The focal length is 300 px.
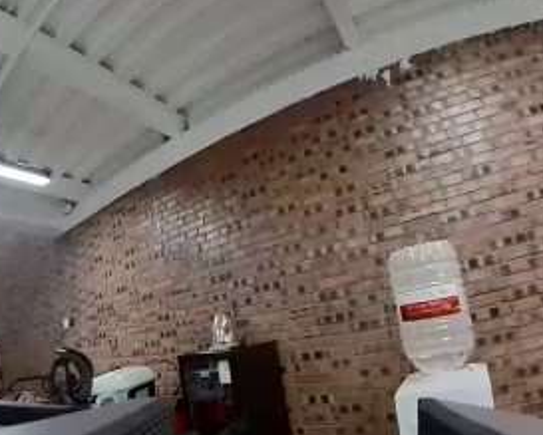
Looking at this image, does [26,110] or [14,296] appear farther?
[14,296]

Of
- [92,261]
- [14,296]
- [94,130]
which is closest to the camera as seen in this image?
[94,130]

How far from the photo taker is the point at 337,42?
194.5cm

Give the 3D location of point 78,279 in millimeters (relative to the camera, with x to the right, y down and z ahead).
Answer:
(-1984, 592, 2766)

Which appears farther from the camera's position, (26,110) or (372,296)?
(26,110)

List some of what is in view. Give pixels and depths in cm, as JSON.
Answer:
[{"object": "dispenser", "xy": [408, 420], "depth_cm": 73.6}, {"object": "bottle", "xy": [430, 304], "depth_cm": 81.9}]

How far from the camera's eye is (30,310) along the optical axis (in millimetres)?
3346

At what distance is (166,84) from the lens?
2.122 m

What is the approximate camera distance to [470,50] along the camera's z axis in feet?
4.623

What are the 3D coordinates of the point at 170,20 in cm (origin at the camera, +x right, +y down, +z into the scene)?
(-62.2, -120.5, 165.2)

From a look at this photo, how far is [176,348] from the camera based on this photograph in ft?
6.317

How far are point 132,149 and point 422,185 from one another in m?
2.510

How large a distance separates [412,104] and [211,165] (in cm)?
136.2

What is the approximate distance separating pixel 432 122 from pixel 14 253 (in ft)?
18.638

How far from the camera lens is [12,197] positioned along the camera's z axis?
271.2cm

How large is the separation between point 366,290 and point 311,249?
37.6 cm

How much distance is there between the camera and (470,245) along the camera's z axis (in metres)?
1.217

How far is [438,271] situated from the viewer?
0.846 m
